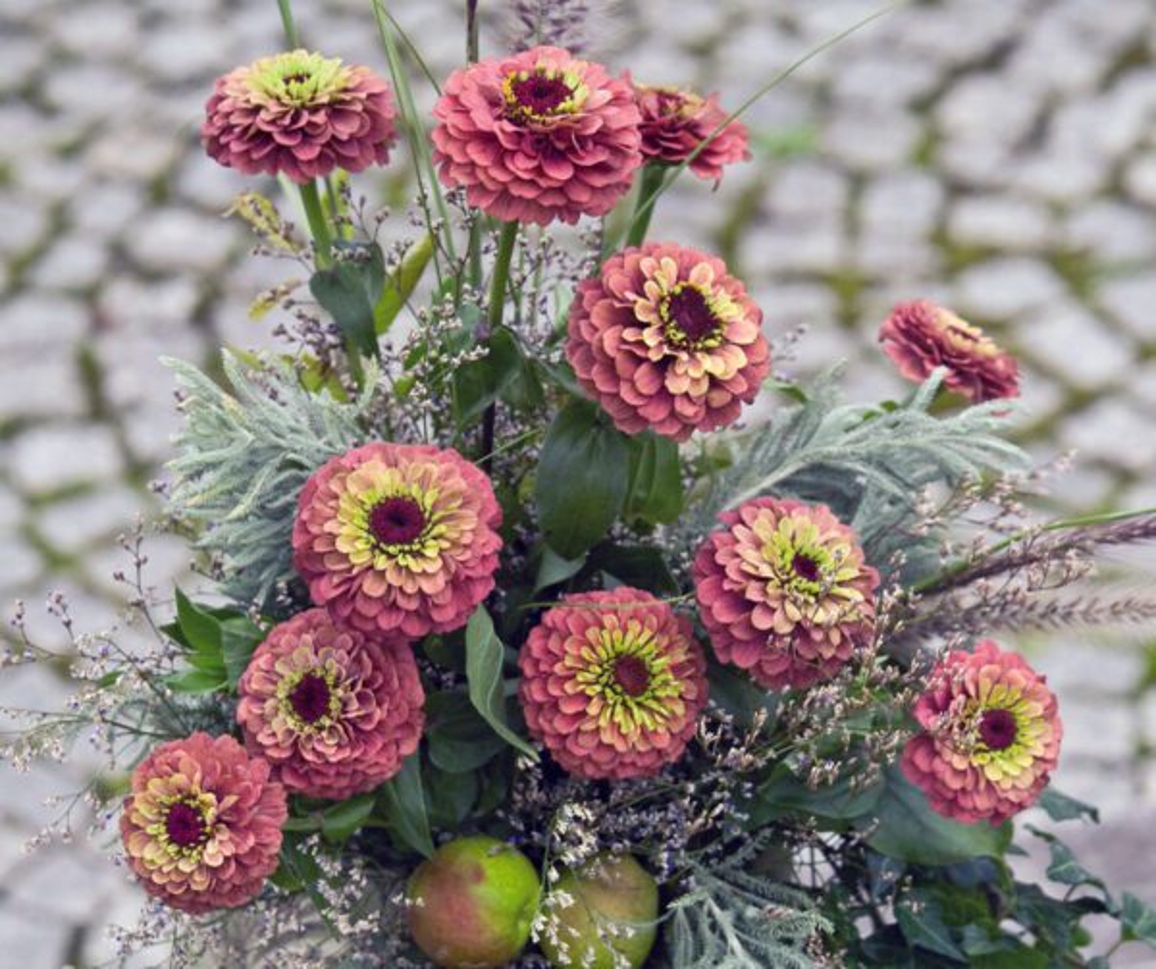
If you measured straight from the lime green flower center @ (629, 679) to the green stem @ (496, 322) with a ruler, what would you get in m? 0.133
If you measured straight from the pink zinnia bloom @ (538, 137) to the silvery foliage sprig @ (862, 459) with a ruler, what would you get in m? 0.183
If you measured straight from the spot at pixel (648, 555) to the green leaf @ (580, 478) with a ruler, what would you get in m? 0.048
